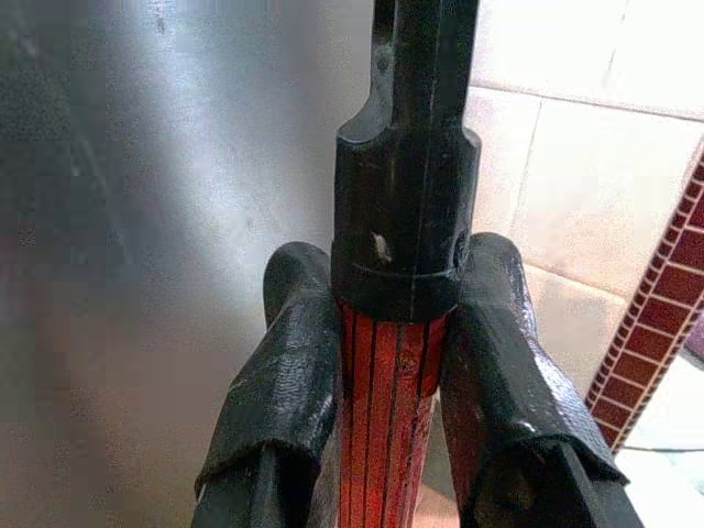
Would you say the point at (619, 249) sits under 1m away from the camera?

yes

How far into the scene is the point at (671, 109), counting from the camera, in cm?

I'd say 46.4cm.

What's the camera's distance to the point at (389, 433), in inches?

Around 3.6in.

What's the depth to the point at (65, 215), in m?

0.213m from the camera.

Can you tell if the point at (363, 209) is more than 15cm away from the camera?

no

